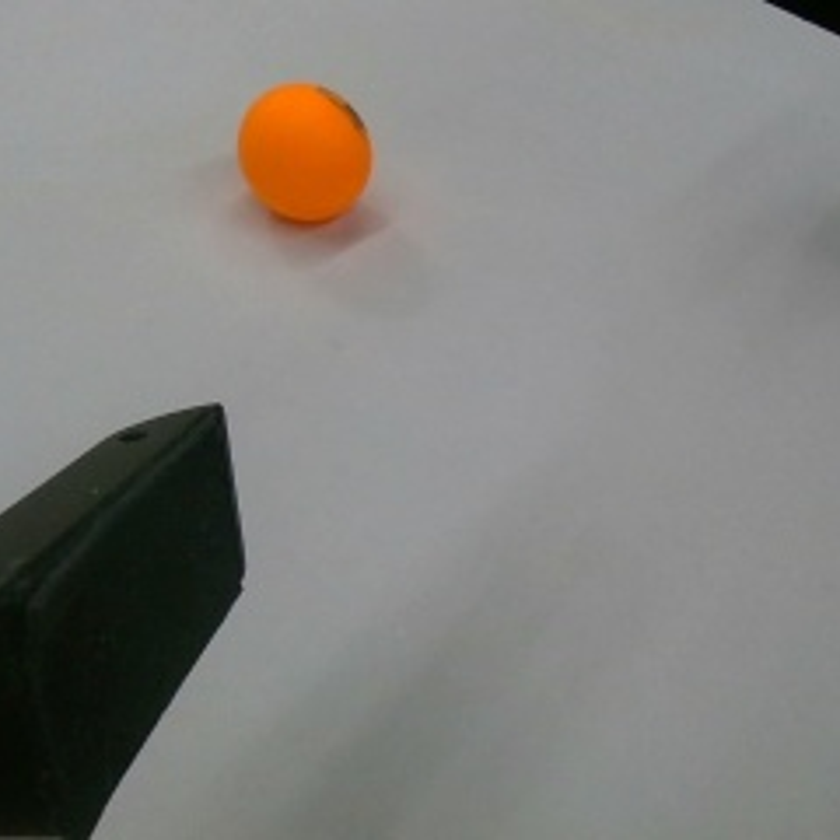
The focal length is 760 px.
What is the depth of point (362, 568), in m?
0.17
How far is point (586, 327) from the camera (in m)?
0.24
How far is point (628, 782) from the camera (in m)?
0.16
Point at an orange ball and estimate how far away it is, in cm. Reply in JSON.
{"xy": [302, 131], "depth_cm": 22.0}
